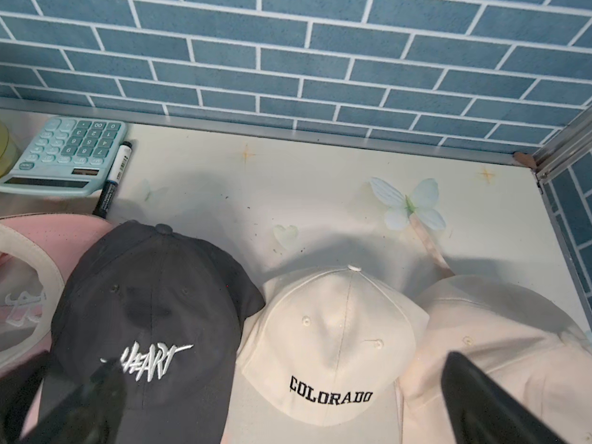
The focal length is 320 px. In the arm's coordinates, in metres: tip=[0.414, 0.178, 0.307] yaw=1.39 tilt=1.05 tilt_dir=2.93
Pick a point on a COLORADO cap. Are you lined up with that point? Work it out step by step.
COLORADO cap: pixel (333, 333)
Spot straight below the gripper: (260, 400)
Offset right in the image ≈ 0.066 m
Offset up in the image ≈ 0.049 m
Image right, in the arm's axes = (cos(yaw), sin(yaw)) = (cos(1.39), sin(1.39)) = (0.180, 0.984)
Image up, in the arm's axes = (-sin(yaw), cos(yaw)) = (-0.984, 0.180)
Move = offset right × image right + offset up × image up = 0.066 × (0.180, 0.984) + 0.049 × (-0.984, 0.180) = (-0.036, 0.074) m
Goal = tip + move = (0.414, 0.178) + (-0.036, 0.074) = (0.378, 0.252) m
Distance to move = √((-0.036)² + 0.074²) = 0.082 m
Lined up (within 0.02 m)? 0.082 ≥ 0.02, so no
